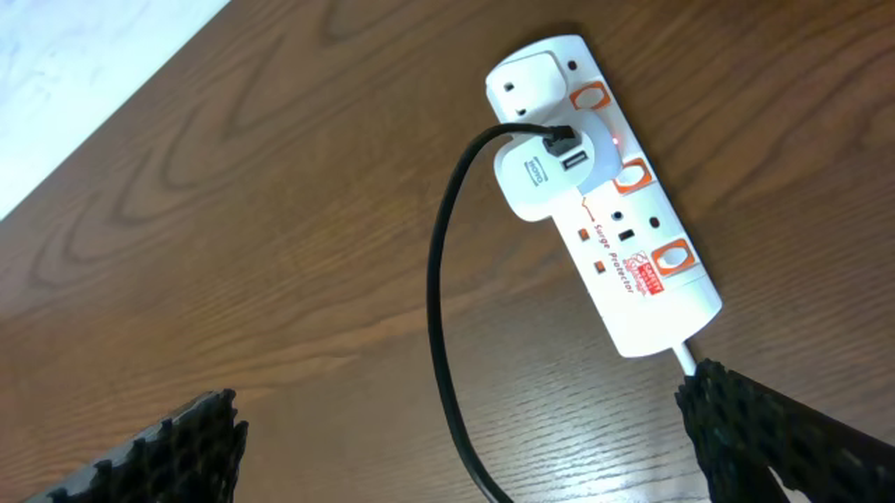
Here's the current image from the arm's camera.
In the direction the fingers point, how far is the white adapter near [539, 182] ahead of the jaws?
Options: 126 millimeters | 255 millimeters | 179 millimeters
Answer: 179 millimeters
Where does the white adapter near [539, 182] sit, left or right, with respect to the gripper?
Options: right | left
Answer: right
